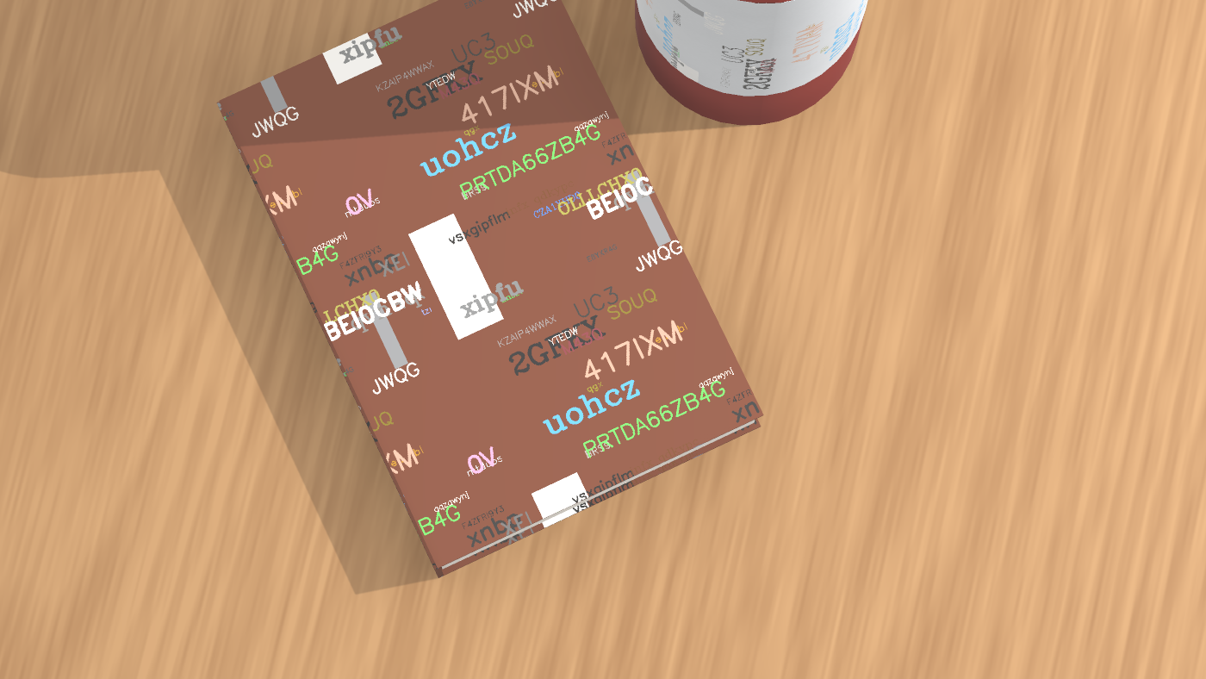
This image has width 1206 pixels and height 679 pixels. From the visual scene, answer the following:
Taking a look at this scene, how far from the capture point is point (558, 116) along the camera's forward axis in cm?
118.5

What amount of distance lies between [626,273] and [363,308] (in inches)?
3.39

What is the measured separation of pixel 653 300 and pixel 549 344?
0.037 m

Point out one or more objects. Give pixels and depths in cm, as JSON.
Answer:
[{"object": "book", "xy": [489, 270], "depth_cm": 117.6}]

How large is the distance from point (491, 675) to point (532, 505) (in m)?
0.059

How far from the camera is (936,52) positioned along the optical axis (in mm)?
1214

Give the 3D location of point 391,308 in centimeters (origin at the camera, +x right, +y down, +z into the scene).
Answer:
(-6.9, -1.0, 117.4)

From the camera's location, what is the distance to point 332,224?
1179mm

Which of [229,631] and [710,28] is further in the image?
[229,631]

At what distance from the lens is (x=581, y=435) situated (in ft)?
3.826

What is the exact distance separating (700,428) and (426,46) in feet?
0.511

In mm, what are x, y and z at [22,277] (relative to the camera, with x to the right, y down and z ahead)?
(-193, -21, 1201)

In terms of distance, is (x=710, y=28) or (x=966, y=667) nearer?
(x=710, y=28)

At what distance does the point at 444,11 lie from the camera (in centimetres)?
119.2

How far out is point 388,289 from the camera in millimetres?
1175

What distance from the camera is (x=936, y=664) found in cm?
117.7

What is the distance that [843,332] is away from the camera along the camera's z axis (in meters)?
1.197
